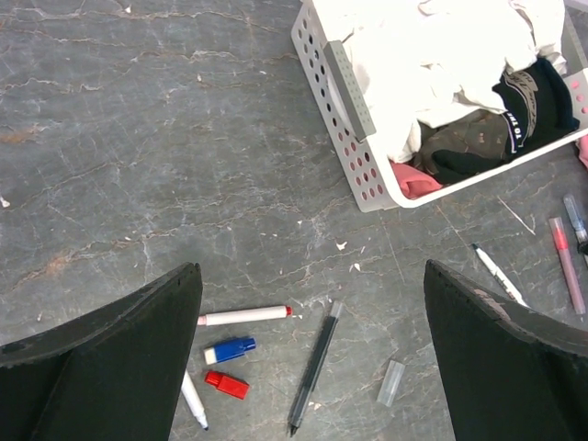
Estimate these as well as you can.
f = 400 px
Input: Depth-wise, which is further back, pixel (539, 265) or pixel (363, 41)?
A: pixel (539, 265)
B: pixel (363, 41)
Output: A
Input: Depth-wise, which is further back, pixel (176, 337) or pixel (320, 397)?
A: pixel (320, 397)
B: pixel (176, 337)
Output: A
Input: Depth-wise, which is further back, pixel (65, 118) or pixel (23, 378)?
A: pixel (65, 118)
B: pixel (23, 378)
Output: A
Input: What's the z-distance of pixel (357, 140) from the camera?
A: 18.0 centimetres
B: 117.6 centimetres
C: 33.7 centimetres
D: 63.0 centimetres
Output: C
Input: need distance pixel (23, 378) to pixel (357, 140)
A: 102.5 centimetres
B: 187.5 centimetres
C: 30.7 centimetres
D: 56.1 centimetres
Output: C
